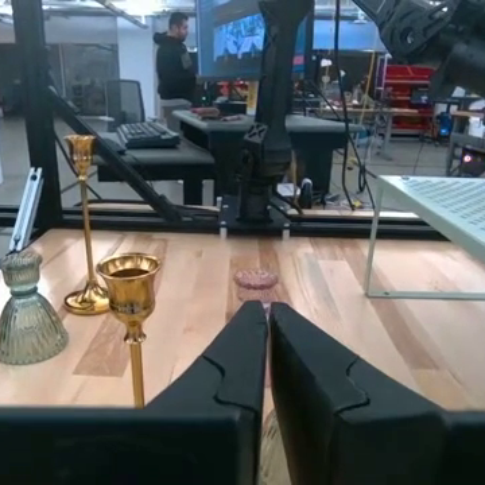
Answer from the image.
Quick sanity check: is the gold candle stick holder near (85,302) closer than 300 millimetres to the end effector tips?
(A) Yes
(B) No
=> (B)
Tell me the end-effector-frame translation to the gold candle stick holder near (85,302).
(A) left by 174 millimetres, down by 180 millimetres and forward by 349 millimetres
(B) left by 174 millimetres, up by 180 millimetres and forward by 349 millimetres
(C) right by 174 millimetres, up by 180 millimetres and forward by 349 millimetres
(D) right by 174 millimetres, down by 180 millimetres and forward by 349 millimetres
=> (A)
